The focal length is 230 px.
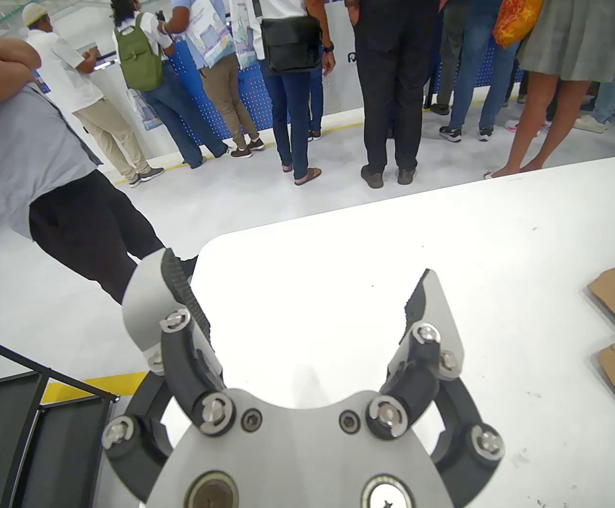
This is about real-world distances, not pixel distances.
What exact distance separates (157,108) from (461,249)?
259.0 centimetres

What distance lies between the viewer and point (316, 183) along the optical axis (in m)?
1.871

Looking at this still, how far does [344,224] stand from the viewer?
431 millimetres

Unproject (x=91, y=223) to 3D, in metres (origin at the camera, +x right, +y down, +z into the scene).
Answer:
(-0.626, -0.089, 0.619)

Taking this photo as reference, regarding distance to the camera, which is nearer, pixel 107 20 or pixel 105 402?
pixel 105 402

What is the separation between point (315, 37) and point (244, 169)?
1.311 m

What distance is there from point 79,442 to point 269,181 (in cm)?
193.0

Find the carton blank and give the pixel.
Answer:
(606,294)

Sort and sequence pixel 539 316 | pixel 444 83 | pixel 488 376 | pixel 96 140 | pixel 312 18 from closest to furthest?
1. pixel 488 376
2. pixel 539 316
3. pixel 312 18
4. pixel 96 140
5. pixel 444 83

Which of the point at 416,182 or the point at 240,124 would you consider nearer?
the point at 416,182

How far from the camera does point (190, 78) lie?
83.52 inches

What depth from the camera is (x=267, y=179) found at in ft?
6.722

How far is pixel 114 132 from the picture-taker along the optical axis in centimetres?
201.9

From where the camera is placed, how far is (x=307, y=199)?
1.734 m

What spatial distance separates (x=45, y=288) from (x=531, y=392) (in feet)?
8.458

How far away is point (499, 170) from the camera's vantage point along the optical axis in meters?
1.642

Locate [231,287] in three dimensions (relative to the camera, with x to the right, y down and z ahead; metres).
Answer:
(-0.124, 0.054, 0.369)

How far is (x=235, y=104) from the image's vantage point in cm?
198.8
